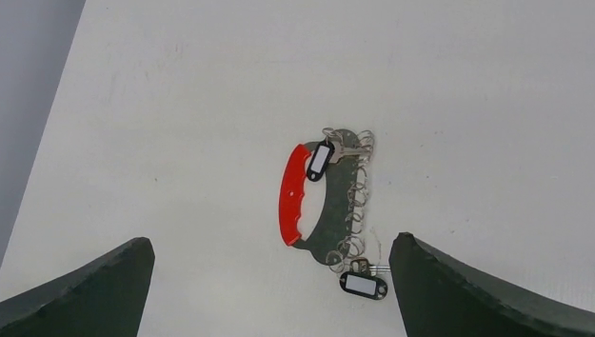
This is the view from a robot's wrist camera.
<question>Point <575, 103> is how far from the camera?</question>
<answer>384 millimeters</answer>
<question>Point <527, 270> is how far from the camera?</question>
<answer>357 millimeters</answer>
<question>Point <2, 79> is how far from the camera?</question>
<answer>687 millimeters</answer>
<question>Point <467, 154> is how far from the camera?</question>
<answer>407 millimeters</answer>
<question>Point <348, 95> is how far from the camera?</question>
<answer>479 millimeters</answer>
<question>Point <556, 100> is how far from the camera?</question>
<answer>391 millimeters</answer>
